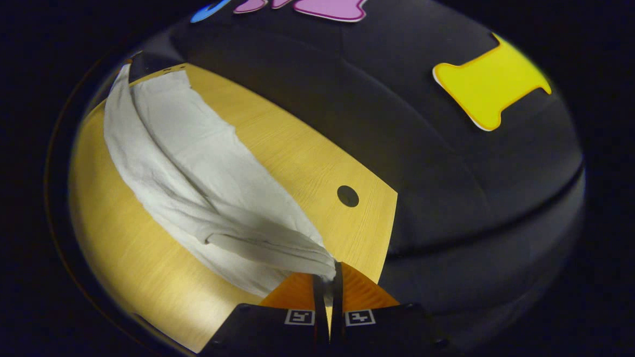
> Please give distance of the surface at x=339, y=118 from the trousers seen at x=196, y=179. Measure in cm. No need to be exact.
That's roughly 36 cm.
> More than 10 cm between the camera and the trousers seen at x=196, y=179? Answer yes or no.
yes
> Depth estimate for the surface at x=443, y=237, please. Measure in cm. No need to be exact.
It's 39 cm away.
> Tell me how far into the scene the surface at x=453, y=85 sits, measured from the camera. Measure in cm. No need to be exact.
Roughly 20 cm from the viewpoint.
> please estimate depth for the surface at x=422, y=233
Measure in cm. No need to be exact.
I'd estimate 45 cm.
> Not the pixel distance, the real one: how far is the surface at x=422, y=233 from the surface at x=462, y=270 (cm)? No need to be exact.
Estimated: 20 cm.
